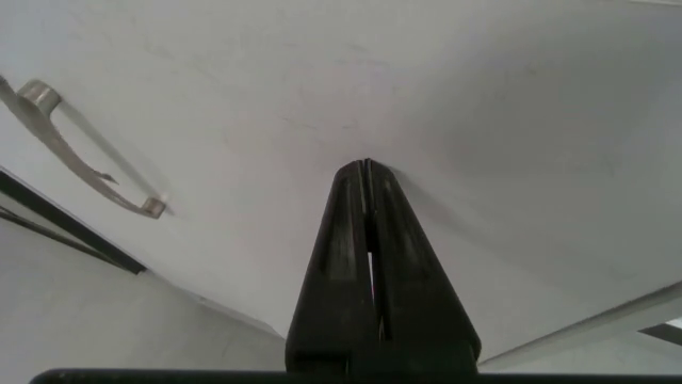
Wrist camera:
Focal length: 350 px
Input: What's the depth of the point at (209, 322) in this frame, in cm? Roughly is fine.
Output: approx. 92 cm
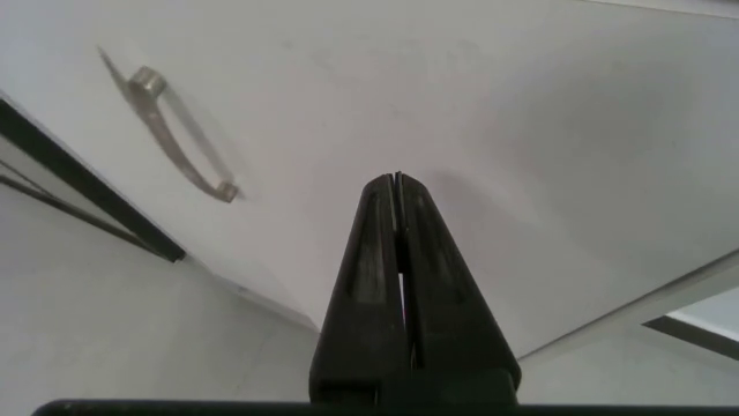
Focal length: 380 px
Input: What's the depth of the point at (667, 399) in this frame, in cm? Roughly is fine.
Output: approx. 82 cm
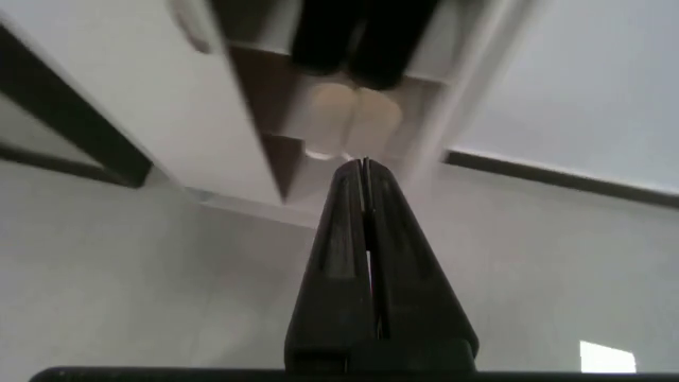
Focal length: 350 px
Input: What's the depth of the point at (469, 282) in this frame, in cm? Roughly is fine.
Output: approx. 103 cm
